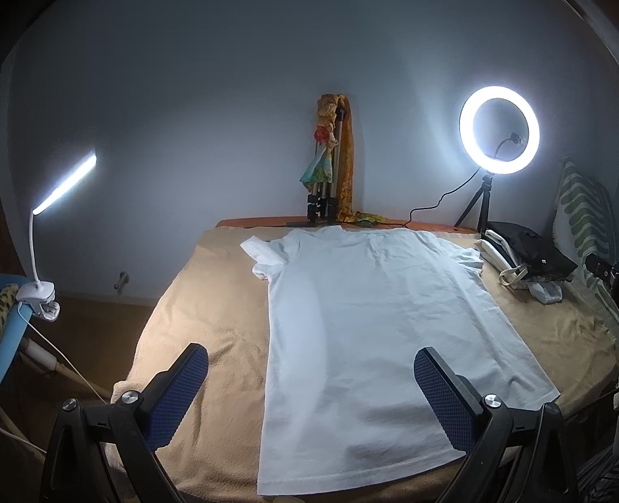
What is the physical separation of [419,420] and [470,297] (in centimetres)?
26.9

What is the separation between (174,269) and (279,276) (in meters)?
0.53

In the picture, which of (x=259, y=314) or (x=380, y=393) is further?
(x=259, y=314)

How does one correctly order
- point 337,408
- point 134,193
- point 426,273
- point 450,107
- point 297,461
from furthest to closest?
point 134,193 > point 450,107 > point 426,273 > point 337,408 > point 297,461

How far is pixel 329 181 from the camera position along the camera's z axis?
1.928 feet

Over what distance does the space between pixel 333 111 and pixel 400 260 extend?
1.173 feet

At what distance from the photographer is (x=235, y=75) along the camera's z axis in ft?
1.63

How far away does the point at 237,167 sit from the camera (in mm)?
622

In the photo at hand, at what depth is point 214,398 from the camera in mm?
226

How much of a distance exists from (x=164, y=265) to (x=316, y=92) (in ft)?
2.34

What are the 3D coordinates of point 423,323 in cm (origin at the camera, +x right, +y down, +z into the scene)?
(17.0, 10.5, 33.2)

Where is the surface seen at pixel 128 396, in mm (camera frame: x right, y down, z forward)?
(-63, 48, 58)

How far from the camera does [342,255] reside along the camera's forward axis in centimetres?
49.1

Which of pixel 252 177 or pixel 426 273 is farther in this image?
pixel 252 177

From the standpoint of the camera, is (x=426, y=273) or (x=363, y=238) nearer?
(x=426, y=273)

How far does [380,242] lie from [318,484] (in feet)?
1.60

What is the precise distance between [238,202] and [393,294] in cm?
48.5

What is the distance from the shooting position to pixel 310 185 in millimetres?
599

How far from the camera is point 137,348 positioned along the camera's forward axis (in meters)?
0.27

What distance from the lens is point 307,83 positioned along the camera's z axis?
20.43 inches

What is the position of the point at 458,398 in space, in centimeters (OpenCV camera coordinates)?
(5.2, 4.9, 6.3)

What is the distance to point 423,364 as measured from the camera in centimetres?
9.5

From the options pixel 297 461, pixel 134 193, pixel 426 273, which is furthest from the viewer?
pixel 134 193
